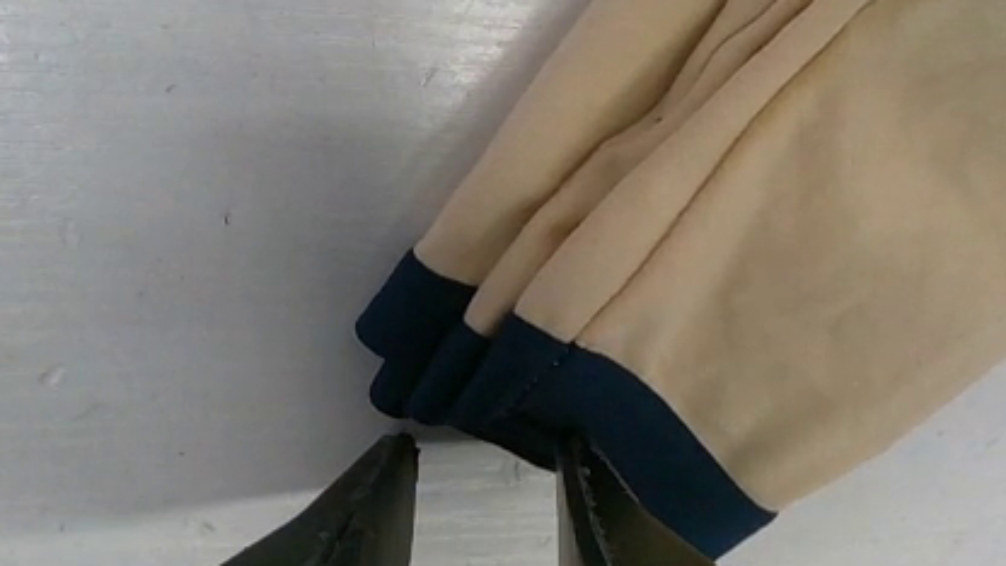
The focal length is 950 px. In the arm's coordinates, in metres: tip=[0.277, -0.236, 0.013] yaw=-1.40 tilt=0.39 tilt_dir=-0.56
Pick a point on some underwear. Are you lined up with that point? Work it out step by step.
Underwear: pixel (886, 165)
Going straight down, the gripper lands at: (486, 448)
Gap right in the image ≈ 0.058 m
Gap up in the image ≈ 0.044 m
Image right, in the arm's axes = (cos(yaw), sin(yaw)) = (cos(-1.40), sin(-1.40)) = (0.170, -0.985)
Image up, in the arm's axes = (-sin(yaw), cos(yaw)) = (0.985, 0.170)
Move = gap right × image right + gap up × image up = 0.058 × (0.170, -0.985) + 0.044 × (0.985, 0.170) = (0.053, -0.050) m
Goal = tip + move = (0.277, -0.236) + (0.053, -0.050) = (0.330, -0.286) m
Distance to move = √(0.053² + (-0.050)²) = 0.073 m
Lined up (within 0.02 m)? 0.073 ≥ 0.02, so no
